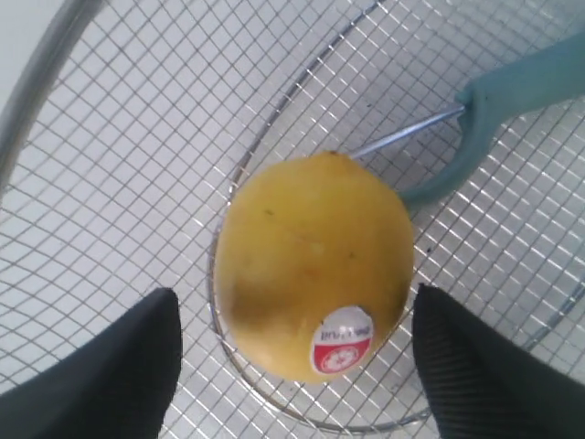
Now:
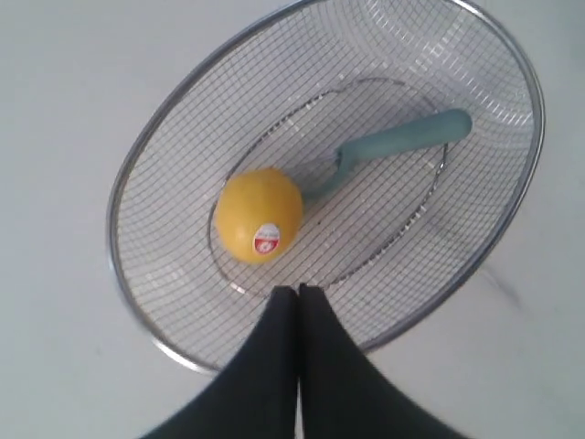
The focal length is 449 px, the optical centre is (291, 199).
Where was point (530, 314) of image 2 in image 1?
out of view
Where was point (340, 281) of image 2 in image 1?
hidden
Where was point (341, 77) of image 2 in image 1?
out of view
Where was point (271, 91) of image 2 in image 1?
out of view
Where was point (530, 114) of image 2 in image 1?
out of view
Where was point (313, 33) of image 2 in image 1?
out of view
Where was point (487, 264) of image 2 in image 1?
out of view
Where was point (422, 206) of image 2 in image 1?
out of view
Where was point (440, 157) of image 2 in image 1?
out of view
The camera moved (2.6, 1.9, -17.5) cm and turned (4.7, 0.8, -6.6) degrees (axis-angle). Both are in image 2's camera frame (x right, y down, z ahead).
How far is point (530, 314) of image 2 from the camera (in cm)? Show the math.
Same point in image 1: out of view, so can't triangulate
Estimated depth ≈ 31.7 cm
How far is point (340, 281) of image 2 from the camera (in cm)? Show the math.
Same point in image 1: hidden, so can't triangulate
Estimated depth ≈ 32.4 cm
